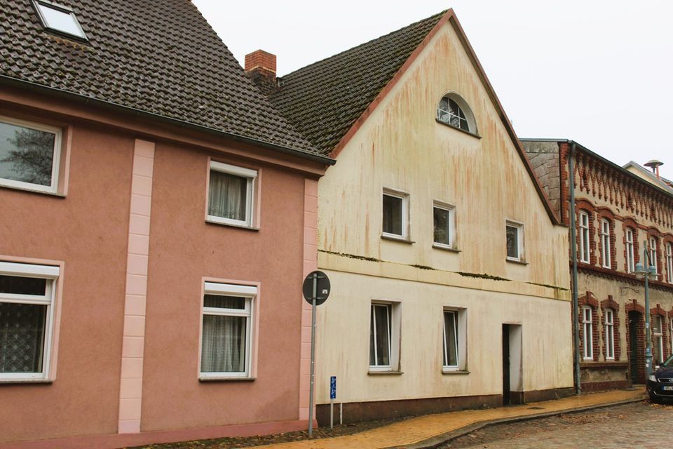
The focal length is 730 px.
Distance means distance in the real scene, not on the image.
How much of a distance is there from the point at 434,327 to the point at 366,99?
5.60 metres

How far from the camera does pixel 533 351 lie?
20.8m

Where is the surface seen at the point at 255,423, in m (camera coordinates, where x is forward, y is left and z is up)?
(13.07, 1.45, -3.56)

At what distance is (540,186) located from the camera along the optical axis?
853 inches

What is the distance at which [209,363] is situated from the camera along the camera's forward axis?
12.9m

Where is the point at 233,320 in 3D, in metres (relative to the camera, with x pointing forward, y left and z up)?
(13.38, 1.88, -1.77)

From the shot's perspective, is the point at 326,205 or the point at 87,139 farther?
the point at 326,205

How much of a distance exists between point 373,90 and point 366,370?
641 centimetres

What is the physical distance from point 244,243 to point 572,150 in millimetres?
14347

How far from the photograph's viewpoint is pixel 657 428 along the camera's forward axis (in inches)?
607

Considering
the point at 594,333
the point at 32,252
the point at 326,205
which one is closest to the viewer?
the point at 32,252

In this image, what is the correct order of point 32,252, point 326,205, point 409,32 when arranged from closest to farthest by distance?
point 32,252
point 326,205
point 409,32

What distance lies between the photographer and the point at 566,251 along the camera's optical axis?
2291cm

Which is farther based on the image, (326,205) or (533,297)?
(533,297)

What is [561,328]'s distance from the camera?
2219cm

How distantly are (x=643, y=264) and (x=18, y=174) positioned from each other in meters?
23.9

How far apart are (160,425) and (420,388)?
6.88m

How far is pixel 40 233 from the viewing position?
10828mm

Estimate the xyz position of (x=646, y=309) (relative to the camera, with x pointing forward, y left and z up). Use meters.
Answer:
(25.86, -10.97, -3.02)

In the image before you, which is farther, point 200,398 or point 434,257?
point 434,257

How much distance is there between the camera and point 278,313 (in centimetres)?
1382

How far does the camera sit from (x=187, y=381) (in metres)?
12.3

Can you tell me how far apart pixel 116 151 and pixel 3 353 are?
355cm
